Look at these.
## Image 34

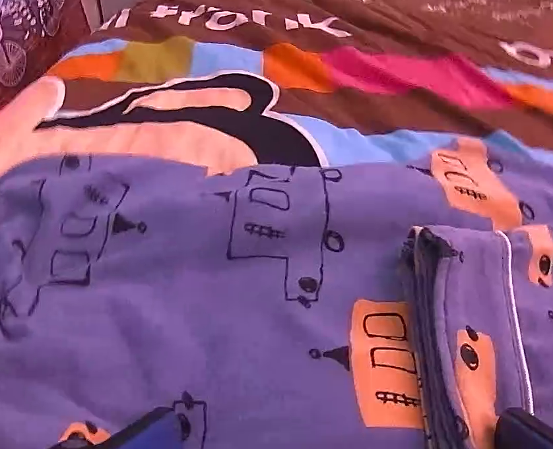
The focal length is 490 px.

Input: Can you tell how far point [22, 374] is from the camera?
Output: About 14.2cm.
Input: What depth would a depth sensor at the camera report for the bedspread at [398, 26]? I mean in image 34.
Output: About 47.3cm.
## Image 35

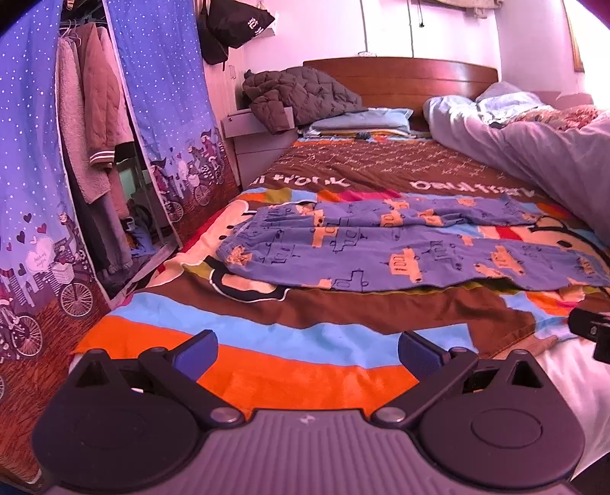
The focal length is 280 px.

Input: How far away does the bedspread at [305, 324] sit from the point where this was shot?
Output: About 28.2cm.
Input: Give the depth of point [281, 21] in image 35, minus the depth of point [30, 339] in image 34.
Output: 136.2cm.
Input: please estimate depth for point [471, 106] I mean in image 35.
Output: About 120.0cm.
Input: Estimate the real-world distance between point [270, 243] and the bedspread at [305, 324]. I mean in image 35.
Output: About 17.6cm.
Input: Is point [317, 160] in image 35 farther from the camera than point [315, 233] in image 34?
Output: Yes.
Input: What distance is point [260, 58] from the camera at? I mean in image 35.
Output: About 169.1cm.
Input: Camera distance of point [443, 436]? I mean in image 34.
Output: About 12.7cm.
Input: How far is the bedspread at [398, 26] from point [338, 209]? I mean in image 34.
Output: About 35.4cm.
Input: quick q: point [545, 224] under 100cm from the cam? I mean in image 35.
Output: Yes.
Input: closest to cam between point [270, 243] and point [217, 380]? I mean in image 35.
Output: Point [217, 380].
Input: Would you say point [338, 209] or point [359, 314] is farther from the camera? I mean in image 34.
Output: Point [338, 209].
